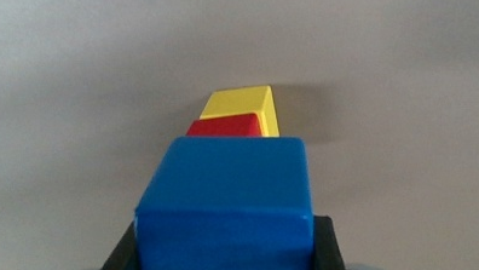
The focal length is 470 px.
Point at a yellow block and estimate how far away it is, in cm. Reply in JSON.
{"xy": [248, 99], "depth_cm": 35.9}
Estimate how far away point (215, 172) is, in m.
0.15
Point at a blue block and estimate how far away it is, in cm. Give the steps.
Position in the image: (224, 224)
Edge pixels: (138, 244), (312, 246)
Size in the image = √((312 − 138)² + (246 − 244)²) = 174 px
Physical size ≈ 5.0 cm
Depth = focal length × physical size / size in the image = 470 × 5.0 / 174 = 13.5 cm
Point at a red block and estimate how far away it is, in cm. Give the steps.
Position in the image: (235, 126)
Edge pixels: (191, 124), (259, 124)
Size in the image = 259 − 191 = 68 px
Physical size ≈ 4.9 cm
Depth = focal length × physical size / size in the image = 470 × 4.9 / 68 = 33.9 cm
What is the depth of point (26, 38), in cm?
39.4
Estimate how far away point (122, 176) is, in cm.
43.2
